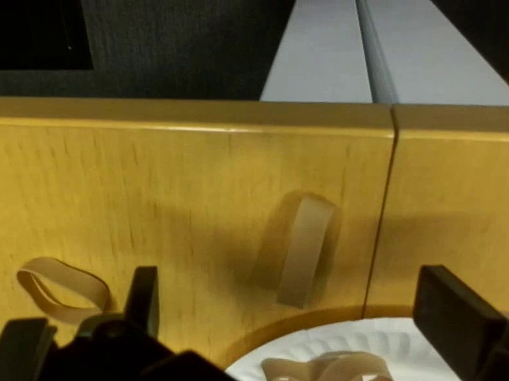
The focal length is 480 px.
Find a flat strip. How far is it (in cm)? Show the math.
Location: (307, 253)
Opposite edges: (288, 247), (319, 256)
Span in pixels = √((319 - 288)² + (256 - 247)²) = 32 px
True span ≈ 1.3 cm
Distance = focal length · true span / span in pixels = 480 · 1.3 / 32 = 19.5 cm
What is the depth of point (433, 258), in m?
0.20
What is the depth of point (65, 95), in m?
1.12
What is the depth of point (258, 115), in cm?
19.2
